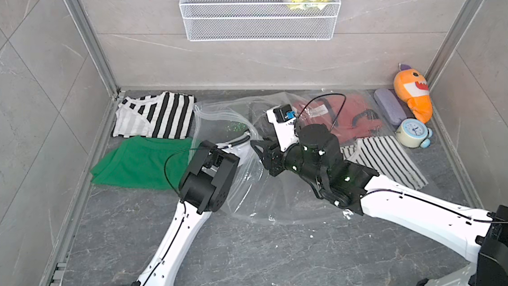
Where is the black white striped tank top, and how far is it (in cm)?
(167, 114), 114.3 cm
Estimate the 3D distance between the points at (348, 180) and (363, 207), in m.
0.051
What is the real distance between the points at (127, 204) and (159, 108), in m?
0.352
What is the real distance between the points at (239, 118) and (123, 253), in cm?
47.2
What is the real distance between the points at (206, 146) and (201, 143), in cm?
1.5
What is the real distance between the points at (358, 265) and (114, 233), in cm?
64.9
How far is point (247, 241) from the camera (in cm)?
87.2
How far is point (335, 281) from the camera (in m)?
0.811
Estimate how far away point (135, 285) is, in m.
0.662
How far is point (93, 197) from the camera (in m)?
0.957
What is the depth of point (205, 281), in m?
0.809
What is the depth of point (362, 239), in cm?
87.6
